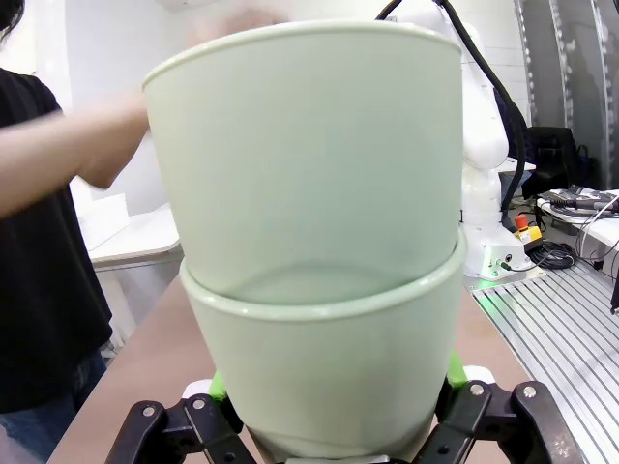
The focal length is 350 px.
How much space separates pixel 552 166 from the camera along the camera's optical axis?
7.456 feet

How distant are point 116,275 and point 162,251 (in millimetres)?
1039

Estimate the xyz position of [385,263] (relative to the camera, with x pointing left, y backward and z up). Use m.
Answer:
(-0.014, -0.067, -0.005)

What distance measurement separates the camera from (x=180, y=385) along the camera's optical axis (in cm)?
43.5

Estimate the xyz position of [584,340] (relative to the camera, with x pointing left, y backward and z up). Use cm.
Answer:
(-55.1, -53.4, -20.7)

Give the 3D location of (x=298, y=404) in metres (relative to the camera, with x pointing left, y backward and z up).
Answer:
(0.003, -0.079, -0.041)

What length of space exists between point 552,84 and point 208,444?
13.204 ft

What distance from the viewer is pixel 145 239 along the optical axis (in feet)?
4.065

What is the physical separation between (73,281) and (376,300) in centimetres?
68.7

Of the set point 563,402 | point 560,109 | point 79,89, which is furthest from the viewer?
point 560,109

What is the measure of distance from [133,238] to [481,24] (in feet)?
12.977

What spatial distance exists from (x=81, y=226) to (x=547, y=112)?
405.2cm

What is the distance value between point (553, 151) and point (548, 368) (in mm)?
2519

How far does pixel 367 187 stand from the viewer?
61 millimetres

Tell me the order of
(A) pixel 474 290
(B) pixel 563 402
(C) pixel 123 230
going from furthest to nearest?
(C) pixel 123 230 → (A) pixel 474 290 → (B) pixel 563 402

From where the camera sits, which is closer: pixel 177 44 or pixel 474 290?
pixel 474 290

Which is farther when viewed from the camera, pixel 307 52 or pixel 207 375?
pixel 207 375

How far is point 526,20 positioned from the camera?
2.817 meters

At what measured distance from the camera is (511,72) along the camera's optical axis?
3.230 meters

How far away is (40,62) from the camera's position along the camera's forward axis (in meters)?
1.433

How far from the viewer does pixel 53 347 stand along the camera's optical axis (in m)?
0.479

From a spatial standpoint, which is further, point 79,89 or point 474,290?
point 79,89

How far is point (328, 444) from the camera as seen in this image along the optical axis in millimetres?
85
